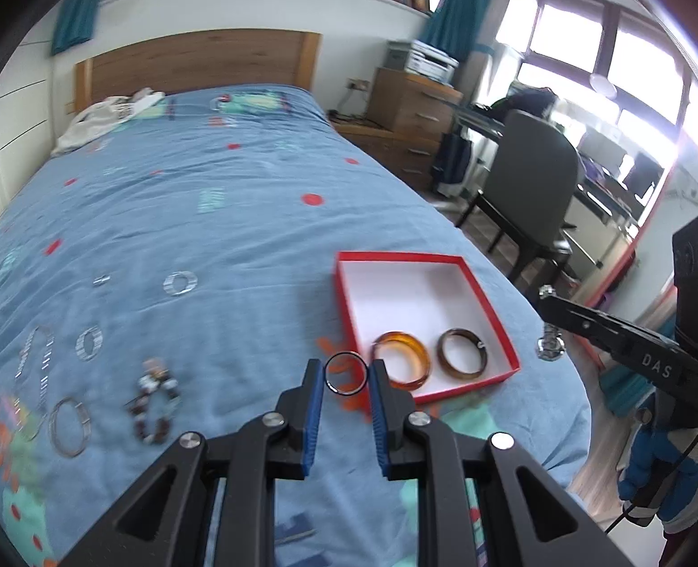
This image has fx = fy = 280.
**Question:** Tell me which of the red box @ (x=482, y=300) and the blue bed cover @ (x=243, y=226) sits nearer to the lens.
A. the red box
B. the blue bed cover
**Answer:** A

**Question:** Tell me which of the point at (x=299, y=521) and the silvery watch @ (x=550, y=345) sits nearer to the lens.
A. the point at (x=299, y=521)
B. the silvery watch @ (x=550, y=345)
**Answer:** B

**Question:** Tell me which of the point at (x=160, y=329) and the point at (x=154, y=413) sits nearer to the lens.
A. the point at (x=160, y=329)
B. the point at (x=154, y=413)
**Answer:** B

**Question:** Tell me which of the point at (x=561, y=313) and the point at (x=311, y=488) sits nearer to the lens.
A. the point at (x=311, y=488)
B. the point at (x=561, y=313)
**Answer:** B

